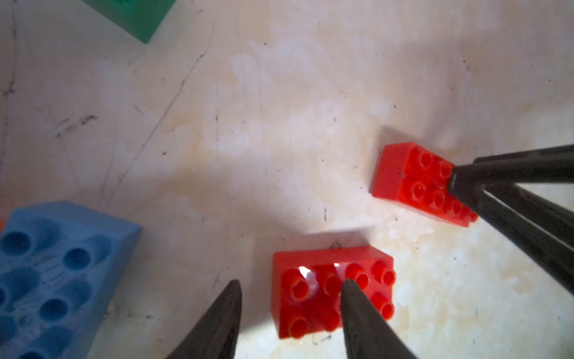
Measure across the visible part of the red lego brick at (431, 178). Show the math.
Real span ~ 3.1 cm
Edge pixels: (420, 211), (439, 157)
Span in pixels = sqrt((439 - 420)**2 + (211 - 157)**2) = 57 px
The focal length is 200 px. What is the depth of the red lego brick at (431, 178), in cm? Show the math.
Distance = focal length * real span / span in pixels = 200 * 3.1 / 57 = 10.9 cm
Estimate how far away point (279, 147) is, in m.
0.106
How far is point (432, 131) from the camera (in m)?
0.136
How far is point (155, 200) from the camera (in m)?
0.090
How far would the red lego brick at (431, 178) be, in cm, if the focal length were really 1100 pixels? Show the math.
Distance = focal length * real span / span in pixels = 1100 * 3.1 / 57 = 59.8 cm
